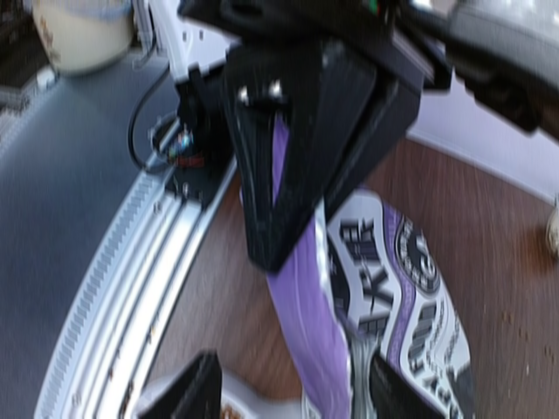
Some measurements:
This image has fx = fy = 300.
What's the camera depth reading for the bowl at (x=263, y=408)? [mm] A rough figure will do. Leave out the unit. 255
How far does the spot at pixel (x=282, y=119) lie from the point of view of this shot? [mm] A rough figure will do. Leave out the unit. 104
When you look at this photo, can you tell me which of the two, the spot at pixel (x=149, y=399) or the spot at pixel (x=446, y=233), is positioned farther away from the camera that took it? spot at pixel (x=446, y=233)
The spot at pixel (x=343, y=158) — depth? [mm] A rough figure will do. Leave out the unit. 89
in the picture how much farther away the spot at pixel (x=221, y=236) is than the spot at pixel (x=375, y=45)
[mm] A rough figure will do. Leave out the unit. 295
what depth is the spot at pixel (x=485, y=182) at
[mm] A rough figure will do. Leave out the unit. 462
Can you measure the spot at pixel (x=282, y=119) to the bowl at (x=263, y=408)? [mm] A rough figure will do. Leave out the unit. 281
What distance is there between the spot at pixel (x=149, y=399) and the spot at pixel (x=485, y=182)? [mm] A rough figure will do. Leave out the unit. 604
